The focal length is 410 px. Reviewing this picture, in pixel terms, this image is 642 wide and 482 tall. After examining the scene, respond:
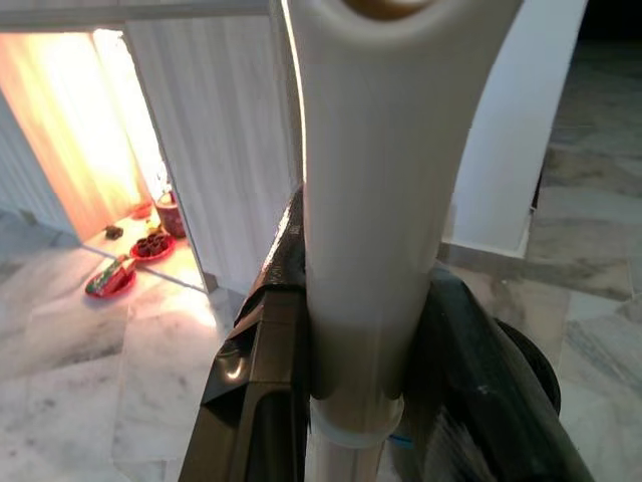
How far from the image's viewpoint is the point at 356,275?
0.205 feet

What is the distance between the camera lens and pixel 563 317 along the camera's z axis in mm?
1095

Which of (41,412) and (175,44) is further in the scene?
(41,412)

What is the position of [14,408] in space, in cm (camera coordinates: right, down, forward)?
(-76.1, 40.7, 99.0)

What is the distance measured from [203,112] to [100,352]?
718 millimetres

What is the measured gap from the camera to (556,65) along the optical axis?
89.1 cm

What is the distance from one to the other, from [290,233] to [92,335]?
1290mm

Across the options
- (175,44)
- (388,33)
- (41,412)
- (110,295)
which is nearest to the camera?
(388,33)

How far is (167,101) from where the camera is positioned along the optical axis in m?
0.903

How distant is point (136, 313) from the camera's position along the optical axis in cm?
121.9

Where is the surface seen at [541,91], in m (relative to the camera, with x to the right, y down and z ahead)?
(0.488, -0.339, 0.928)

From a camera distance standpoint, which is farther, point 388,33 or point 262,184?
point 262,184

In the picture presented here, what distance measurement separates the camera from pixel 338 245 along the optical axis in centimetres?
6.1

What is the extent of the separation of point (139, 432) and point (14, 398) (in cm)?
37.2

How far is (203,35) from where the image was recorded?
765mm

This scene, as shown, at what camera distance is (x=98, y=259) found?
145.8 cm

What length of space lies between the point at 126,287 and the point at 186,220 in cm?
39.5

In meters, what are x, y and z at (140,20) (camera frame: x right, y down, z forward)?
(-0.376, -0.445, 0.819)

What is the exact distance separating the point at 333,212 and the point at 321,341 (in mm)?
27

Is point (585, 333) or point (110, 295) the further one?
point (110, 295)

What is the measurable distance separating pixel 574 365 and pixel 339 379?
3.616 feet

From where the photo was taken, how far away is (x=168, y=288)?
4.278ft

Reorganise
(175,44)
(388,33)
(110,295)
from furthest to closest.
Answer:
(110,295), (175,44), (388,33)
